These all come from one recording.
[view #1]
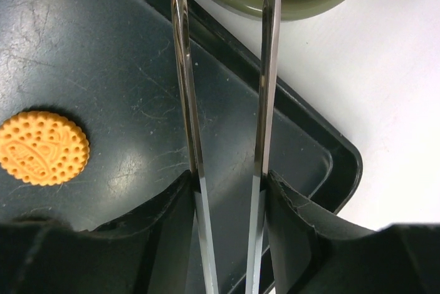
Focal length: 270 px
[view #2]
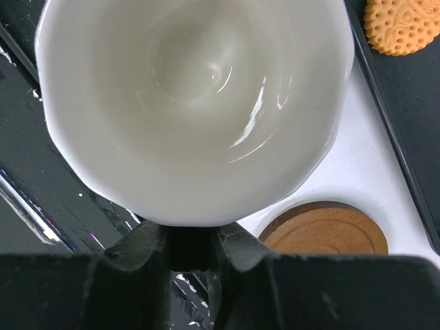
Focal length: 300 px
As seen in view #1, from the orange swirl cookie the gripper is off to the right.
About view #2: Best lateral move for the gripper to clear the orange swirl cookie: left.
